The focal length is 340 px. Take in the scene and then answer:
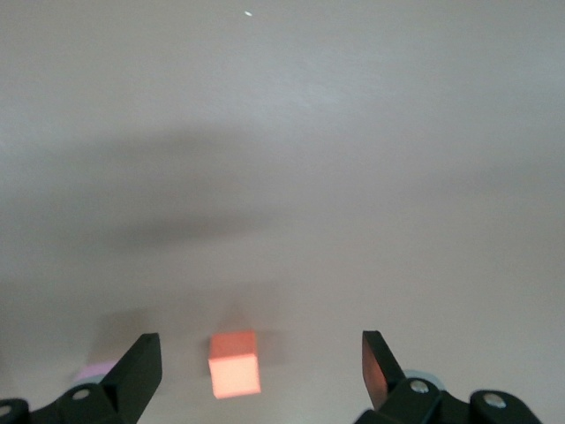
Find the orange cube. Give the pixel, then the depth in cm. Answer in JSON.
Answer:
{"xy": [233, 364], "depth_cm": 45.3}

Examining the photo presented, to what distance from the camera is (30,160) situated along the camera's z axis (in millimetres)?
408

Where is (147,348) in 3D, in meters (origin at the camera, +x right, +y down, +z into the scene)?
(-0.054, 0.053, 0.134)

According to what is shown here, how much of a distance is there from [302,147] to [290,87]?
2.99 inches

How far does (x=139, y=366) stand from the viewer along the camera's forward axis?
126 millimetres

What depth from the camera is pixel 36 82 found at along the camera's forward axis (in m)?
0.387

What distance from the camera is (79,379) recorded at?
0.469m

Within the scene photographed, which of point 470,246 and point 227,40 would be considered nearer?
point 227,40

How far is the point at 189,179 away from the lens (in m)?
0.439

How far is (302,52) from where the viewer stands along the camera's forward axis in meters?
0.415

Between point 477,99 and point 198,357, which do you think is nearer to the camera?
point 477,99

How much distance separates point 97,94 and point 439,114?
0.433m

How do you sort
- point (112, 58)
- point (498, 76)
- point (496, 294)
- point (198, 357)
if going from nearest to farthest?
point (112, 58), point (498, 76), point (198, 357), point (496, 294)

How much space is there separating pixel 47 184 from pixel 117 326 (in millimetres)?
214

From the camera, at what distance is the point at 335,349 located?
1.771 feet

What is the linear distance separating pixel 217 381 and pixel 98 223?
0.261 meters

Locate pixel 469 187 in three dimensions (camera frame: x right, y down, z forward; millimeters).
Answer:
(268, -37, 493)

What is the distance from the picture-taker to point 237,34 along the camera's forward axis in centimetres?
40.1
